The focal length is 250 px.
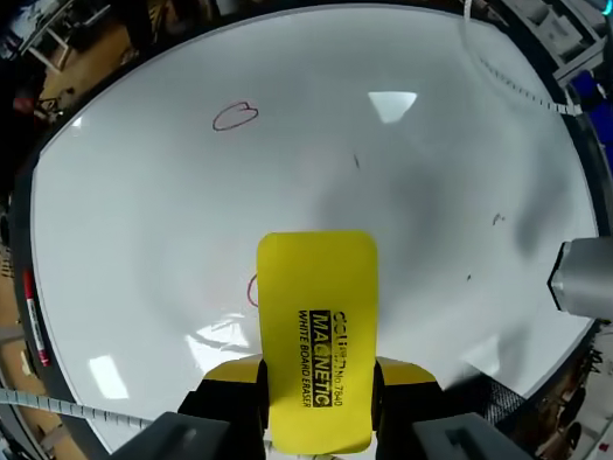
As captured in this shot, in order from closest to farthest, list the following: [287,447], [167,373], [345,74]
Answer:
[287,447] < [167,373] < [345,74]

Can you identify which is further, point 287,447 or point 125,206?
point 125,206

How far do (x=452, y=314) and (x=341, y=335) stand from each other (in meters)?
0.158

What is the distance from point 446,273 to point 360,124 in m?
0.153

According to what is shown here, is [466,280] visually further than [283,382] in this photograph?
Yes

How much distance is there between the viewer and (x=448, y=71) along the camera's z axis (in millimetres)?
215

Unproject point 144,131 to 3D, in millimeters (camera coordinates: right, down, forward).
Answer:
(-171, -108, 204)

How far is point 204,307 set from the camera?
7.26 inches

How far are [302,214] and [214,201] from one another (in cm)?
7.5

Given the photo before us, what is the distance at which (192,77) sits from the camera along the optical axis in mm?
211

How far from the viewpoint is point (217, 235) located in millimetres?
191

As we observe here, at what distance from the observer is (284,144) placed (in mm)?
200

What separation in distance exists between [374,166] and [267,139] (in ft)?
0.305

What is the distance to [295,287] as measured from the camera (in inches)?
3.49

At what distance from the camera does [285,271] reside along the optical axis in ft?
0.295

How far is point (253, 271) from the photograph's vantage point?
0.188m

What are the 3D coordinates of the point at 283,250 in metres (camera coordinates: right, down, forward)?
(-0.009, 0.008, 0.091)

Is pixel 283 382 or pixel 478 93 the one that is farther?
pixel 478 93

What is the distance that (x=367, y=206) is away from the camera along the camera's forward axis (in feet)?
0.637

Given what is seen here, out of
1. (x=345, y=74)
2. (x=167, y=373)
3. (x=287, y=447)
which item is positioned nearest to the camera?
(x=287, y=447)

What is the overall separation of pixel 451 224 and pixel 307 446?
0.201 m

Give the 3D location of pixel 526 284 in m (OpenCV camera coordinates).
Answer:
(0.242, 0.053, 0.186)

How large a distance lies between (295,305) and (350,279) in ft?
0.073
